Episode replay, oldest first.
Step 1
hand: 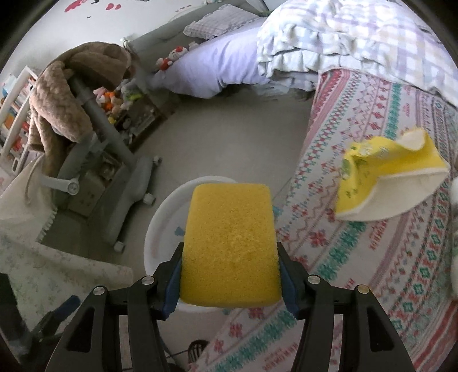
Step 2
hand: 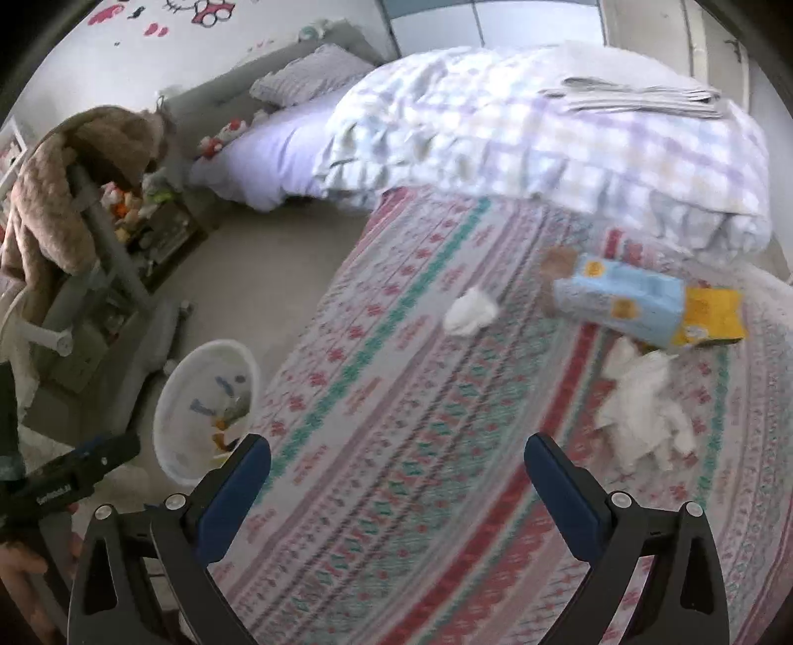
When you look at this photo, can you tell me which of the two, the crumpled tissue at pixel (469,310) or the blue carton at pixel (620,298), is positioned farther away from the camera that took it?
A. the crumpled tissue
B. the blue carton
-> A. the crumpled tissue
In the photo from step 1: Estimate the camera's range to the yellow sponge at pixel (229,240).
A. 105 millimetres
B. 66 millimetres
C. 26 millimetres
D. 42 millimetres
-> A. 105 millimetres
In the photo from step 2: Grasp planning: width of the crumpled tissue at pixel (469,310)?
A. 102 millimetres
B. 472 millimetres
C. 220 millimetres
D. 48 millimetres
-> D. 48 millimetres
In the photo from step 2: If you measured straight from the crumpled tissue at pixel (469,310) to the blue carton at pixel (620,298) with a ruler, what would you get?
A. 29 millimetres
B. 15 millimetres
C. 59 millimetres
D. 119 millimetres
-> D. 119 millimetres
